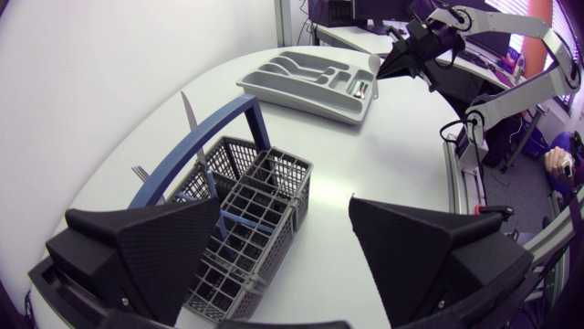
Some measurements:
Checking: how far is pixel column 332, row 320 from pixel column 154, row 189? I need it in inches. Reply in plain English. I'd say 10.9 inches.
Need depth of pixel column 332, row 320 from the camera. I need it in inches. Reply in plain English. About 8.3 inches.
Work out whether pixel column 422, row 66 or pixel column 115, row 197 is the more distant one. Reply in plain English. Farther: pixel column 115, row 197
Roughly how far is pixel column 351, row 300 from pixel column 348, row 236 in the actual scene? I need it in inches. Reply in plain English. Around 4.2 inches.
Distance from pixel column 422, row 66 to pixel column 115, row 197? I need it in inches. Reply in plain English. Just about 28.3 inches.
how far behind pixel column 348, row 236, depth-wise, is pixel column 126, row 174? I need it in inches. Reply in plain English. About 4.8 inches further away.
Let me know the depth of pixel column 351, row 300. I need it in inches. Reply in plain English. Estimated at 8.9 inches.
